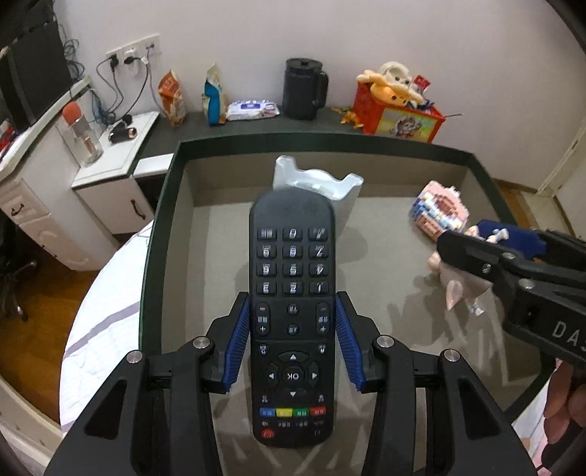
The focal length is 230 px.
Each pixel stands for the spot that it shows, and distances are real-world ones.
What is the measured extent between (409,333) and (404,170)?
141 millimetres

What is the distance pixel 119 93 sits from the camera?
2.017ft

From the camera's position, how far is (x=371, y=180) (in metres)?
0.193

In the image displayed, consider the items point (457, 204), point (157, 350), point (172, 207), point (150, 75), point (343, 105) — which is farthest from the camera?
point (343, 105)

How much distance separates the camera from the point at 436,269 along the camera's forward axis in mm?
131

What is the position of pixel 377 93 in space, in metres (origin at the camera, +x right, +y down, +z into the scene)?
(0.285, -0.484, 0.629)

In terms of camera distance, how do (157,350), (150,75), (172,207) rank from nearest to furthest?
(157,350)
(172,207)
(150,75)

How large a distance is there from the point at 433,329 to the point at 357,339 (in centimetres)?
10.7

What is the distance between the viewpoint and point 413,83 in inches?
29.26

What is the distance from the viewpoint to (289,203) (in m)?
0.119

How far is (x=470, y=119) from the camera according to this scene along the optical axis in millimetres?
907

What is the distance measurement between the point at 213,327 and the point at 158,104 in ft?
3.378

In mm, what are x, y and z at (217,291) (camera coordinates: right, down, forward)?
(-51, 36, 148)

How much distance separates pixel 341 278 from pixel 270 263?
6.7 centimetres

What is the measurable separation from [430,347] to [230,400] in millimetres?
142

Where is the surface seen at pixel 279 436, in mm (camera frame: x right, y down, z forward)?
(-7, 101, 86)

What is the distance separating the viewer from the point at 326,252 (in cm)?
11.6

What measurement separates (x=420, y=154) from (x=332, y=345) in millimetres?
178

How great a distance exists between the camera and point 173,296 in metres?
0.120

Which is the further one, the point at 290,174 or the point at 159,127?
the point at 159,127

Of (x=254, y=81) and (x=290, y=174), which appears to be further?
(x=254, y=81)

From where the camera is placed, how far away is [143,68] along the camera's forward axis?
56.3 cm

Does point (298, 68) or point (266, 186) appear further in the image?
point (298, 68)
